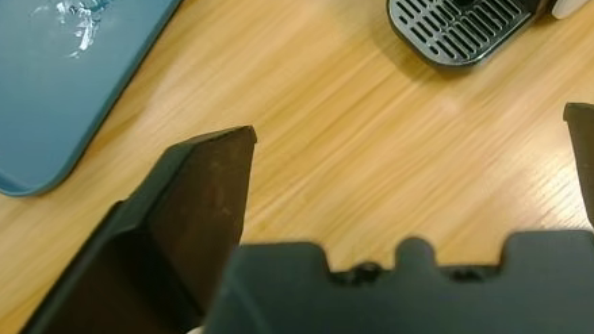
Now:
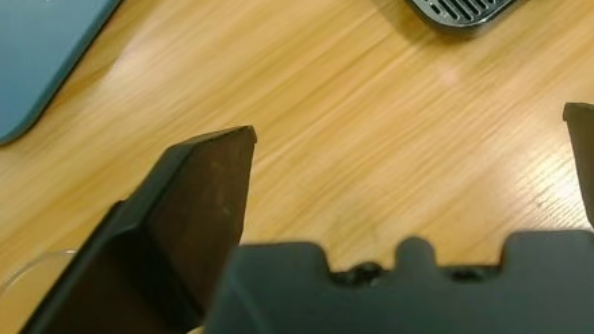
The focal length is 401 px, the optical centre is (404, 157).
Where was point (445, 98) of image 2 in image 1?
[448, 129]
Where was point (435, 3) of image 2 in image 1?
[432, 44]
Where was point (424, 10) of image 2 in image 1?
[423, 51]
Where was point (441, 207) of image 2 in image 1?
[449, 234]
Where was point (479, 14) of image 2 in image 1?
[475, 52]
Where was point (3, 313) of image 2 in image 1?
out of view
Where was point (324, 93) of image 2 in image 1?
[334, 132]
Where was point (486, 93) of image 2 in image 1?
[486, 124]
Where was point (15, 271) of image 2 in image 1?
hidden
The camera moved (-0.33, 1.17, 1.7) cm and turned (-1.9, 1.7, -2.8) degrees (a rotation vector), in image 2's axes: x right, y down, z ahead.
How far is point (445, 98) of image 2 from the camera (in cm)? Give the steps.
Same point in image 1: (448, 129)
Lens distortion: small
Without the rotation = (448, 129) rotated by (1.9, -1.7, 2.8) degrees = (438, 118)
Shift in y = 118 - 98 = 20 px
Pixels from centre = 118 - 157 = -39 px
Depth = (focal length * move down - pixels from centre * move ahead) / shift = (401 * 1.17 - (-39) * 1.7) / 20 = (469.17 - (-66.3)) / 20 = 535.47 / 20 = 26.8 cm
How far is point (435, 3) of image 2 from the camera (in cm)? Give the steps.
Same point in image 1: (432, 44)
Lens distortion: small
Without the rotation = (432, 44) rotated by (1.9, -1.7, 2.8) degrees = (426, 31)
Shift in y = 31 - 3 = 28 px
Pixels from centre = 31 - 157 = -126 px
Depth = (focal length * move down - pixels from centre * move ahead) / shift = (401 * 1.17 - (-126) * 1.7) / 28 = (469.17 - (-214.2)) / 28 = 683.37 / 28 = 24.4 cm
